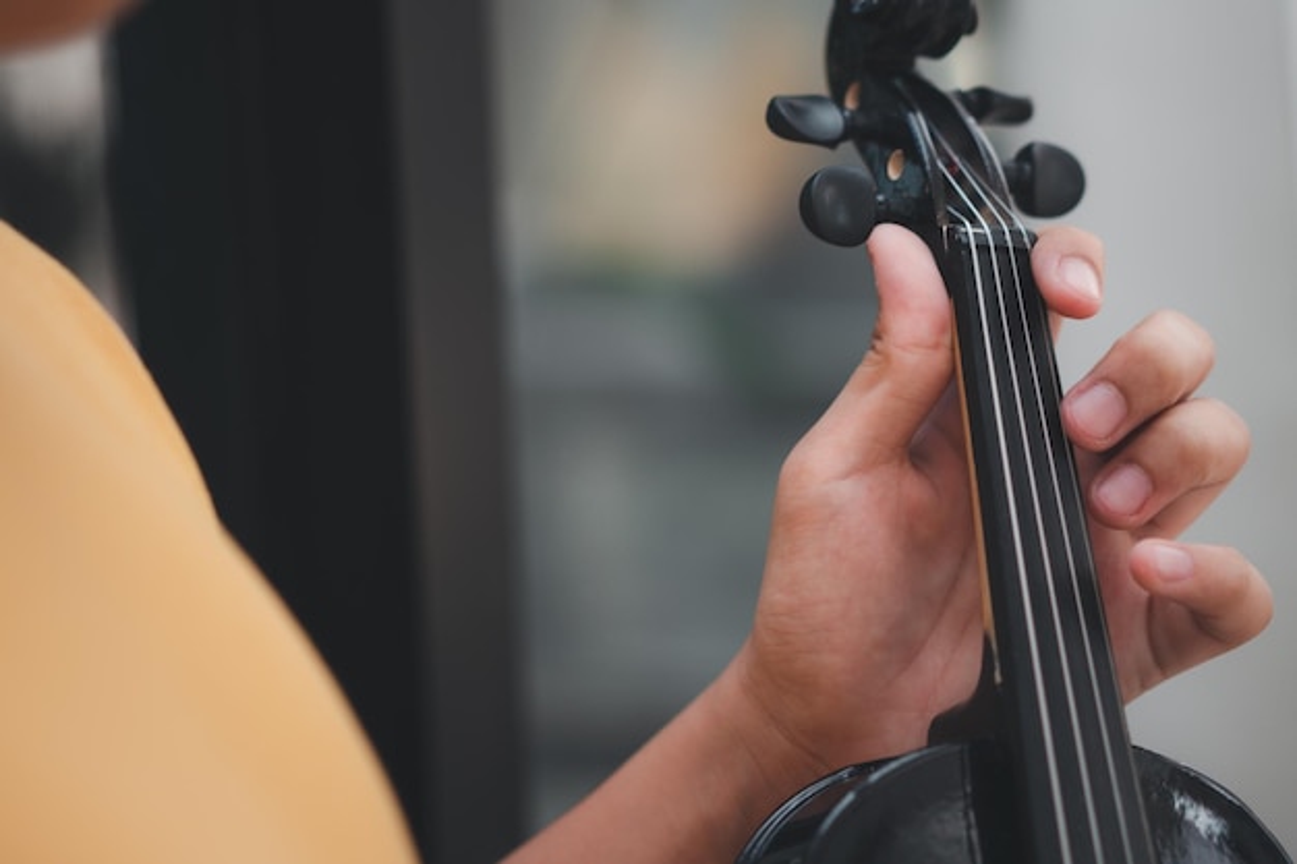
Work out how far the violin string at (1010,502) is from the camera's viewpoint.
A) 12.8 inches
B) 44.3 inches
C) 23.9 inches
D) 6.9 inches
C)
the tuning peg at (840,204) how wide
A) 0.8 inches
B) 0.2 inches
C) 0.4 inches
A)
The tuning peg at (840,204) — depth?
A) 24.6 inches
B) 35.3 inches
C) 50.6 inches
D) 72.6 inches
A)
